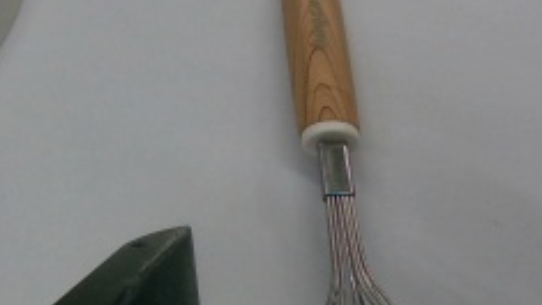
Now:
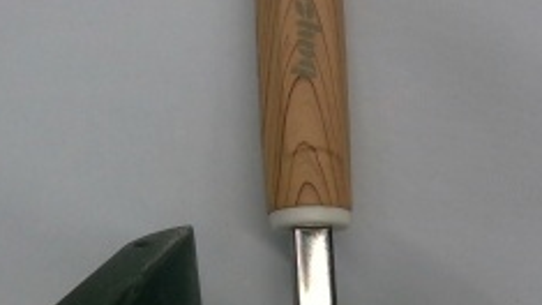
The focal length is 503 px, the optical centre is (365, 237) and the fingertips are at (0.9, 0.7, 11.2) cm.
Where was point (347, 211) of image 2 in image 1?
[357, 130]
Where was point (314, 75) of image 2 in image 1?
[325, 47]
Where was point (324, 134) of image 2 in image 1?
[336, 79]
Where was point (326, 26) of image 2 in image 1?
[331, 21]
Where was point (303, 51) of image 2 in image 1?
[317, 35]
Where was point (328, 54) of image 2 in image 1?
[334, 36]
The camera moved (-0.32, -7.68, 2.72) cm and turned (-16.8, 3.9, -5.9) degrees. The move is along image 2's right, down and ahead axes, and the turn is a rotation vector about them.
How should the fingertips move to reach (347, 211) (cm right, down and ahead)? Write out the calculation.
Match in image 1: (357, 130)
Lens distortion: small
With the camera's turn undone = (357, 130) rotated by (16.8, -3.9, 5.9) degrees = (340, -42)
Disparity in y = -42 - 211 = -253 px
Pixels from centre = -42 - 237 = -279 px
Depth = (focal length × move down - pixels from centre × move ahead) / disparity = (503 × (-7.68) - (-279) × 2.72) / (-253) = (-3863.04 - (-758.88)) / (-253) = -3104.16 / (-253) = 12.3 cm
Right of the camera = (x - centre x) × depth / focal length = (347 - 365) × 12.3 / 503 = -0.4 cm
Down from the camera = (y - centre y) × depth / focal length = (211 - 237) × 12.3 / 503 = -0.6 cm
Offset = (right, down, depth) - fingertips = (-0.4, -0.6, 12.3) - (0.9, 0.7, 11.2) = (-1.3, -1.3, 1.1) cm
Between the fingers? maybe
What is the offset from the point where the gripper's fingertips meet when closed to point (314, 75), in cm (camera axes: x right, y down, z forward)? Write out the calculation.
Match in image 1: (325, 47)
Lens distortion: small
With the camera's turn undone = (325, 47) rotated by (16.8, -3.9, 5.9) degrees = (312, -157)
Disparity in y = -157 - 75 = -232 px
Pixels from centre = -157 - 237 = -394 px
Depth = (focal length × move down - pixels from centre × move ahead) / disparity = (503 × (-7.68) - (-394) × 2.72) / (-232) = (-3863.04 - (-1071.68)) / (-232) = -2791.36 / (-232) = 12.0 cm
Right of the camera = (x - centre x) × depth / focal length = (314 - 365) × 12.0 / 503 = -1.2 cm
Down from the camera = (y - centre y) × depth / focal length = (75 - 237) × 12.0 / 503 = -3.9 cm
Offset = (right, down, depth) - fingertips = (-1.2, -3.9, 12.0) - (0.9, 0.7, 11.2) = (-2.1, -4.6, 0.8) cm
Between the fingers? no
